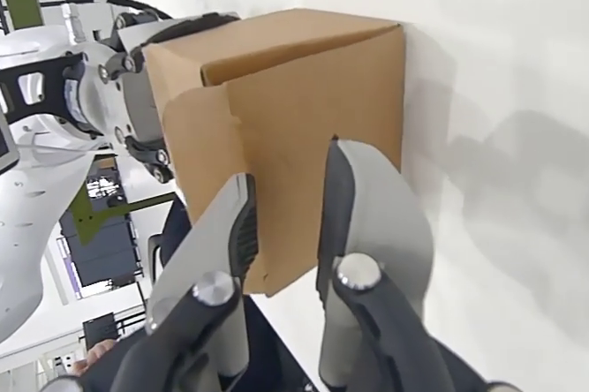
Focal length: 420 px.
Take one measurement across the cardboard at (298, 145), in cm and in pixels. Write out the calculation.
True size ~ 9.5 cm
Edge pixels: (177, 179), (401, 117)
Size in pixels = sqrt((401 - 177)**2 + (179 - 117)**2) = 232 px
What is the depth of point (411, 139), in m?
0.17
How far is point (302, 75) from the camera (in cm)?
14.0
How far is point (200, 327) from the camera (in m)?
0.08
